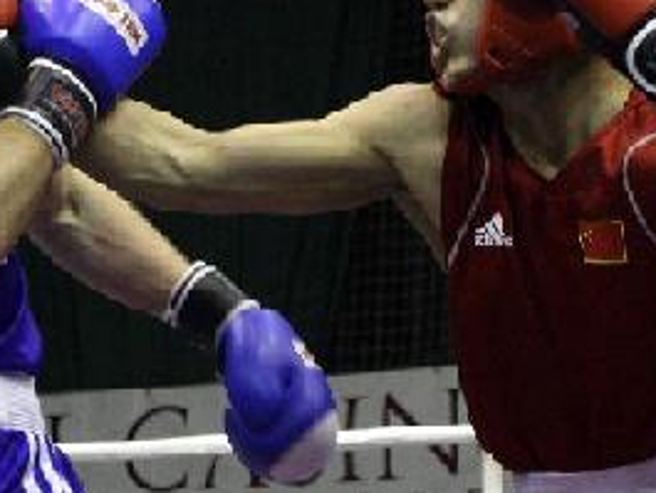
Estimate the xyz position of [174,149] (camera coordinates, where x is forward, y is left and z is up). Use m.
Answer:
(2.84, 0.17, 0.11)

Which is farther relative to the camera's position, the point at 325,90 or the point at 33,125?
the point at 325,90

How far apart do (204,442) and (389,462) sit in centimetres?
401

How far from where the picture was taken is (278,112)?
8.97 metres

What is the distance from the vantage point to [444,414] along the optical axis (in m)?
7.94

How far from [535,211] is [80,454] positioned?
1.67 metres

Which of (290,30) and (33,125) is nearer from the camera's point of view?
(33,125)

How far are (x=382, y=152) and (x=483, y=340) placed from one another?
0.91 feet

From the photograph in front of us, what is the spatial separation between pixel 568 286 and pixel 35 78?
60 centimetres

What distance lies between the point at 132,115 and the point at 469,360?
1.59ft

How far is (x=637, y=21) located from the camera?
2462 mm

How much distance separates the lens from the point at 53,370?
9.28 m

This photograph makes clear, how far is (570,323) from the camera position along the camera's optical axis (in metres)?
2.65

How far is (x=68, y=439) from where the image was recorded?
8.71 m

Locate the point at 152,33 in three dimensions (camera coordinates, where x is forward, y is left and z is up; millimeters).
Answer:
(2653, 184, 223)

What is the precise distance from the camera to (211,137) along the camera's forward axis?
2.88 metres

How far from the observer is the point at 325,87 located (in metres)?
8.95

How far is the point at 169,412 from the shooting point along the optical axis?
858cm

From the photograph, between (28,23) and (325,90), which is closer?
(28,23)

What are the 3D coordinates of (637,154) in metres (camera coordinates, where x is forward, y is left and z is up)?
(2.65, -0.32, 0.10)

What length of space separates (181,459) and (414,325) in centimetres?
90
